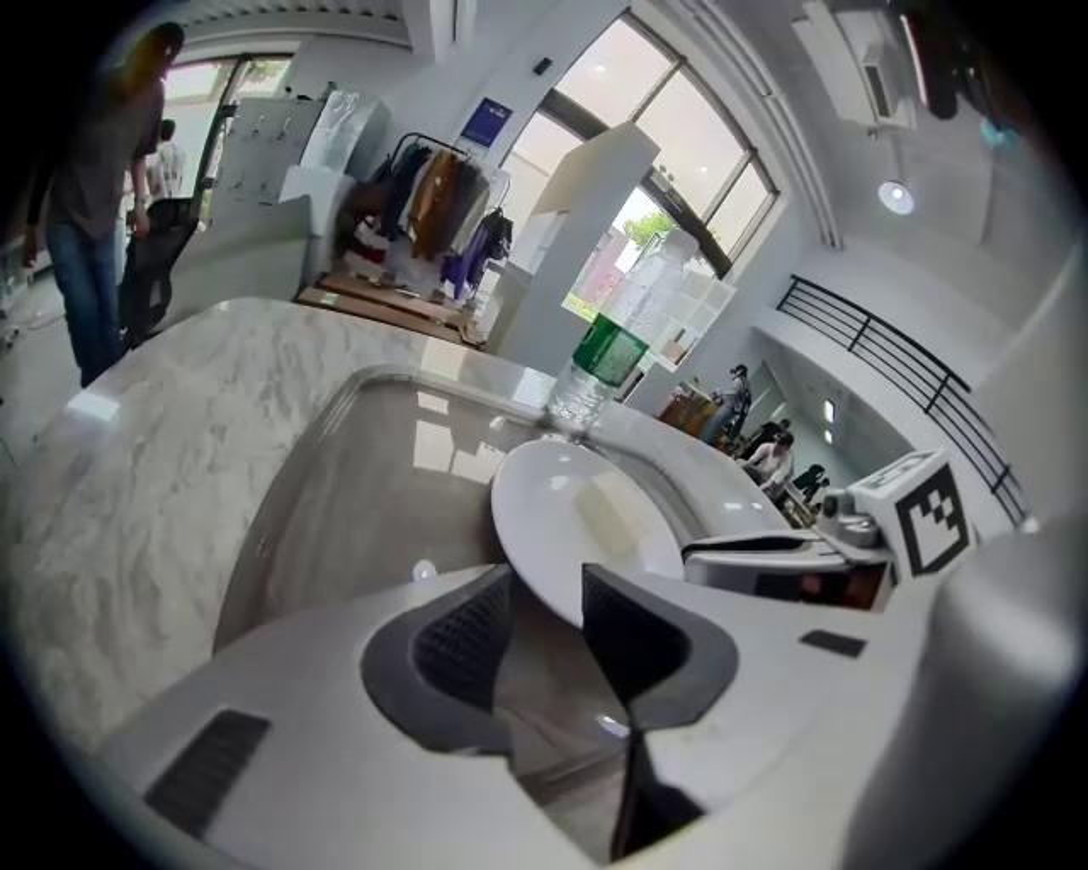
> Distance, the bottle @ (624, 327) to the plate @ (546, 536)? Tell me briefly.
~193 millimetres
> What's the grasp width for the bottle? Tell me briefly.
About 55 millimetres, judging by the image.
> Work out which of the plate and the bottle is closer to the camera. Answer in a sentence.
The plate is nearer the lens.
